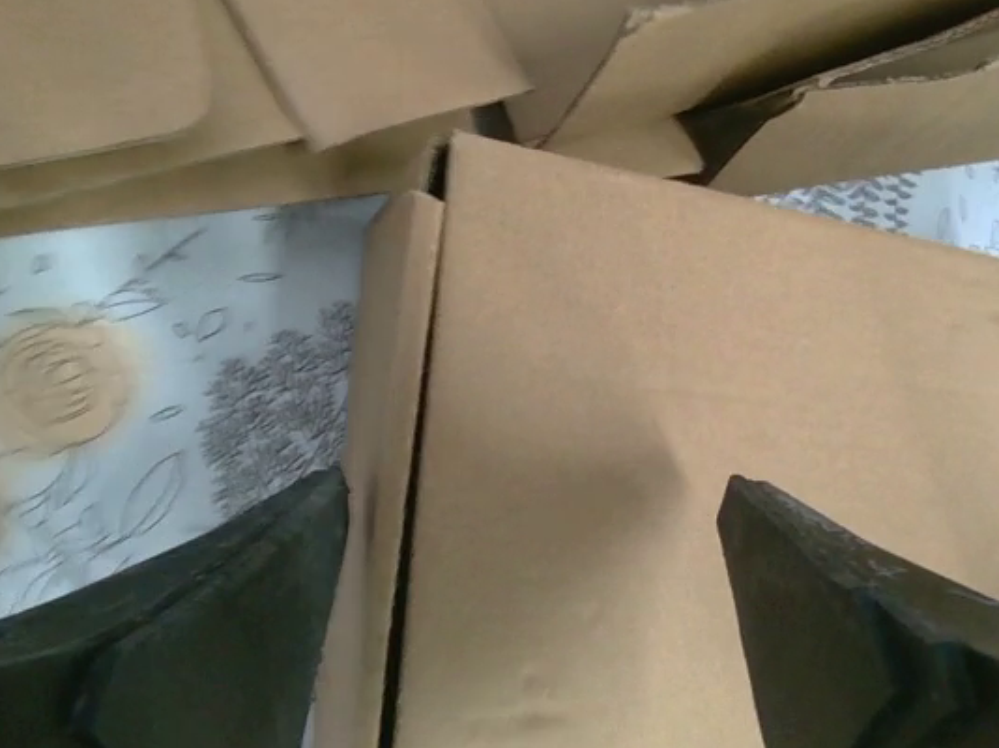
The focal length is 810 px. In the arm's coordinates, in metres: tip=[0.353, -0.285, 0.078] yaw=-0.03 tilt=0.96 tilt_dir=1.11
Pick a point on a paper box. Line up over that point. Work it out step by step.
Paper box: pixel (661, 32)
Spot straight below the gripper: (529, 497)
Error right in the image ≈ 0.024 m
Error up in the image ≈ 0.089 m
Image right, in the arm's axes = (cos(yaw), sin(yaw)) = (cos(-0.03), sin(-0.03)) = (1.000, -0.030)
Image up, in the arm's axes = (-sin(yaw), cos(yaw)) = (0.030, 1.000)
Move = error right · image right + error up · image up = 0.024 · (1.000, -0.030) + 0.089 · (0.030, 1.000) = (0.027, 0.088) m
Goal = tip + move = (0.353, -0.285) + (0.027, 0.088) = (0.380, -0.197) m
Length of the move = √(0.027² + 0.088²) = 0.092 m
Lined up to begin with (within 0.02 m)? 0.092 ≥ 0.02, so no
